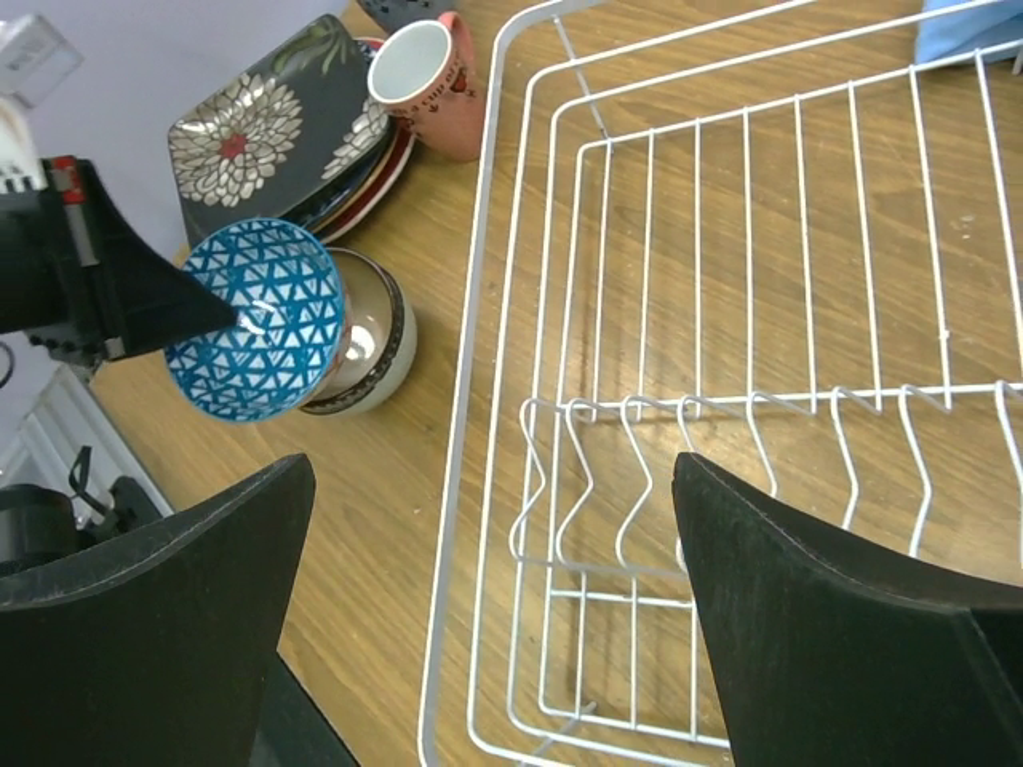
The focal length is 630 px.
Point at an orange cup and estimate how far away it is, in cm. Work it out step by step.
Pixel: (424, 83)
Endpoints: (384, 105), (476, 82)
Span in pixels = sqrt((476 - 384)^2 + (105 - 82)^2) = 95 px
Physical span: about 6.9 cm
Depth = focal length * physical span / span in pixels = 630 * 6.9 / 95 = 45.8 cm
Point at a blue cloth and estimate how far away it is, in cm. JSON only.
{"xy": [988, 24], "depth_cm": 33.2}
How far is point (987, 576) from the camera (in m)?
0.289
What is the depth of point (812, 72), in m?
0.398
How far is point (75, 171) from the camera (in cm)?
28.7
